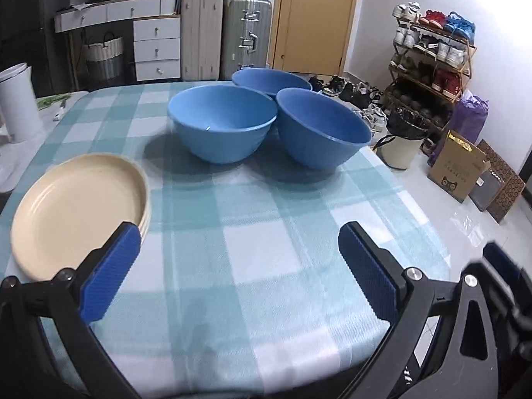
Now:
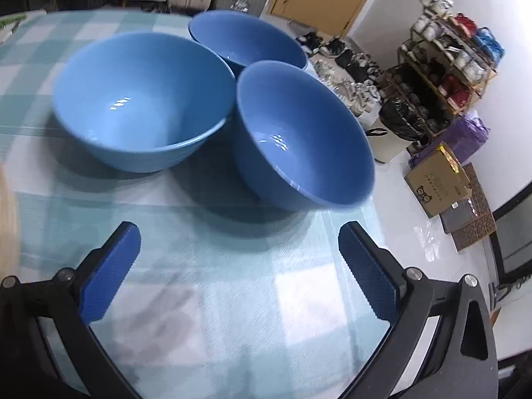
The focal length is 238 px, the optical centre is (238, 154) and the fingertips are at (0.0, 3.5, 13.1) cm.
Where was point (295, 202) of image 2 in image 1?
[332, 156]
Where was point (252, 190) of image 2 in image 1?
[300, 162]
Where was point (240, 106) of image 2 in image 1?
[282, 107]
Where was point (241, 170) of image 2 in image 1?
[291, 149]
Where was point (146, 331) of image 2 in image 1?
[255, 254]
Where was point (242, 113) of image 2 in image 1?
[285, 110]
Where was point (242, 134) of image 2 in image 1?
[289, 124]
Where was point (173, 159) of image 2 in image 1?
[251, 143]
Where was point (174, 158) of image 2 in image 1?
[252, 142]
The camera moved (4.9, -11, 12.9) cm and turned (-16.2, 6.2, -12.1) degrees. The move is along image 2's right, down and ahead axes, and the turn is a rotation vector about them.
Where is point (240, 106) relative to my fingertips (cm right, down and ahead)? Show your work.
Match in image 1: (282, 107)
Lens distortion: small
With the camera's turn undone = (282, 107) rotated by (16.2, -6.2, 12.1) degrees = (276, 42)
Parallax in y = 42 − 106 = -64 px
Pixels from centre = 42 − 154 = -112 px
Depth = (focal length × move down − pixels from centre × move ahead) / parallax = (238 × (-11) − (-112) × 12.9) / (-64) = (-2618 − (-1444.8)) / (-64) = -1173.2 / (-64) = 18.3 cm
Right of the camera = (x − centre x) × depth / focal length = (240 − 238) × 18.3 / 238 = 0.2 cm
Down from the camera = (y − centre y) × depth / focal length = (106 − 154) × 18.3 / 238 = -3.7 cm
From the fingertips = (right, down, depth) − fingertips = (0.2, -3.7, 18.3) − (0.0, 3.5, 13.1) = (0.2, -7.2, 5.2) cm
If I closed now, would that point be between the fingertips? no
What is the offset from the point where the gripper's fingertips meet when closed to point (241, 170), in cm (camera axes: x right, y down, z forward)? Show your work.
Match in image 1: (291, 149)
Lens distortion: small
With the camera's turn undone = (291, 149) rotated by (16.2, -6.2, 12.1) degrees = (273, 90)
Parallax in y = 90 − 170 = -80 px
Pixels from centre = 90 − 154 = -64 px
Depth = (focal length × move down − pixels from centre × move ahead) / parallax = (238 × (-11) − (-64) × 12.9) / (-80) = (-2618 − (-825.6)) / (-80) = -1792.4 / (-80) = 22.4 cm
Right of the camera = (x − centre x) × depth / focal length = (241 − 238) × 22.4 / 238 = 0.3 cm
Down from the camera = (y − centre y) × depth / focal length = (170 − 154) × 22.4 / 238 = 1.5 cm
From the fingertips = (right, down, depth) − fingertips = (0.3, 1.5, 22.4) − (0.0, 3.5, 13.1) = (0.3, -2.0, 9.3) cm
If I closed now, would that point be between the fingertips? no
